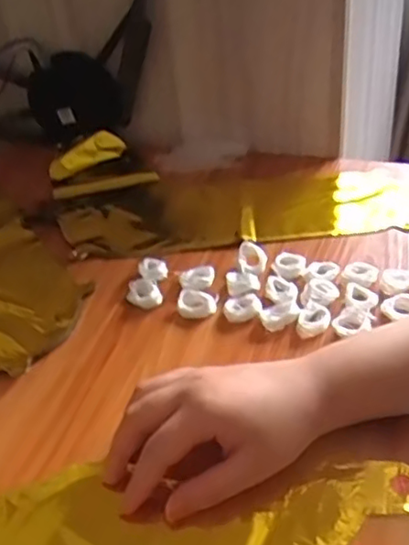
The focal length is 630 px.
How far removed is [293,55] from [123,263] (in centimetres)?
29.2

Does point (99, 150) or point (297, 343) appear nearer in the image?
point (297, 343)

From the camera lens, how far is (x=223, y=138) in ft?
2.481

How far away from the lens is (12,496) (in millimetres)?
404

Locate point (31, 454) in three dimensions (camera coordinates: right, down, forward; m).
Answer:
(-0.118, 0.124, 0.429)

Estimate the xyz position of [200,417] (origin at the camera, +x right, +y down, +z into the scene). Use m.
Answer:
(-0.002, 0.086, 0.373)

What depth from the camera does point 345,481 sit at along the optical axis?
0.391 metres

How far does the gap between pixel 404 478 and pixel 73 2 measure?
611 millimetres

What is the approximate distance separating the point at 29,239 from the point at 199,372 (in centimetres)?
30.0

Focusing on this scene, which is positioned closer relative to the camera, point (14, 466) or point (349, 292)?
point (14, 466)

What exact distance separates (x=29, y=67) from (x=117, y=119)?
0.124 m

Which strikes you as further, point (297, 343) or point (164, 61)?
point (164, 61)

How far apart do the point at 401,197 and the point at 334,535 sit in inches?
15.11

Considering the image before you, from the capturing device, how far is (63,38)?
75.4 centimetres

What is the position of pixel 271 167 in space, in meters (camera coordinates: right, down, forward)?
(0.076, -0.120, 0.719)

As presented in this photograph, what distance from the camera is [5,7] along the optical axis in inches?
29.58

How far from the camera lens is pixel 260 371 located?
412 mm

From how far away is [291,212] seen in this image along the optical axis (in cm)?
71.3

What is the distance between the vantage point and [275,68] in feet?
2.247

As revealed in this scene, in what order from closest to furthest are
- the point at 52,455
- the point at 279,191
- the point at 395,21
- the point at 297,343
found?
the point at 52,455 < the point at 297,343 < the point at 279,191 < the point at 395,21

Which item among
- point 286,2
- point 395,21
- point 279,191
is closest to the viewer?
point 286,2

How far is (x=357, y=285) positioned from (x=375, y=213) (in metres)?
0.163

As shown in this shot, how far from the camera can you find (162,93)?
0.742m
